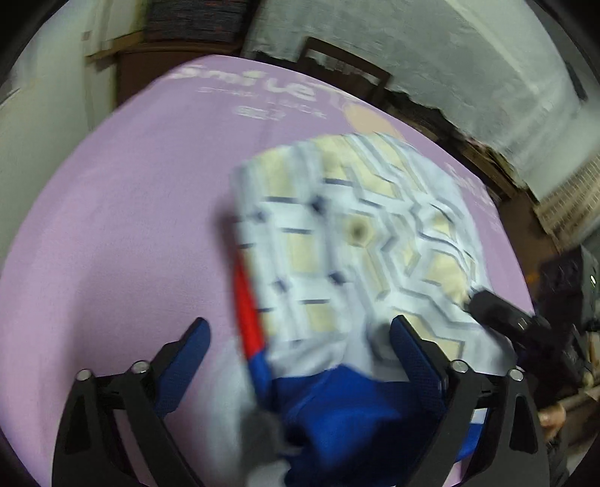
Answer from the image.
How far away does point x=240, y=450 sit from the point where this was shot, in cm?
=> 8.4
I need to know: is point x=412, y=368 nearer the camera than point x=222, y=209 is? True or false?
=> True.
I'm trying to figure out if point x=257, y=433 or point x=253, y=70 is closer to the camera. Which?
=> point x=257, y=433
How far into the scene is point x=247, y=446, counting from the camera, in cm?
=> 8.6
i need the depth for point x=222, y=169
I need it in cm.
=> 17.7
Tell me the distance between point x=257, y=433 and point x=253, y=70. I need it in cm.
=> 49.2
